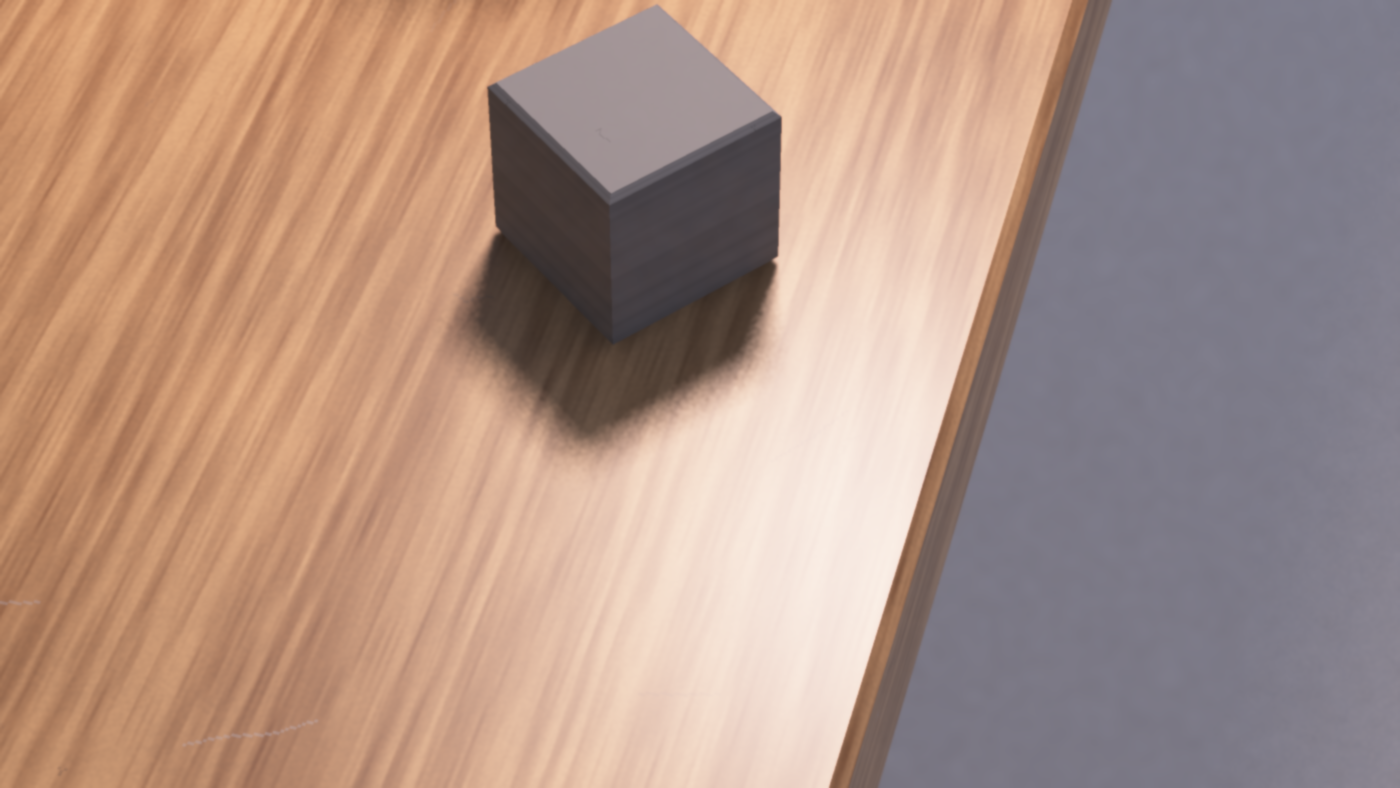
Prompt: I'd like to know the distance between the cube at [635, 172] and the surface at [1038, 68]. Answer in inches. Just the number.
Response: 3.2

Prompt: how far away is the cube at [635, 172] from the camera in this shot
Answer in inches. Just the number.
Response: 17.1

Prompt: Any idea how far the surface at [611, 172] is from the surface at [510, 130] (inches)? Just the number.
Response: 0.8

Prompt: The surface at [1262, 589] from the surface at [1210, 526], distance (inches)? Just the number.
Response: 1.5

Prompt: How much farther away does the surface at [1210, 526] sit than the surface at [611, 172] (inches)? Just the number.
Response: 38.9

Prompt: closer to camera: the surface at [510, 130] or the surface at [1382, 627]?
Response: surface at [510, 130]

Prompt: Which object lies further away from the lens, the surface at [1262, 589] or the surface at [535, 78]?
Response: surface at [1262, 589]

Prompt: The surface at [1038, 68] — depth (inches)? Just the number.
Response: 19.3

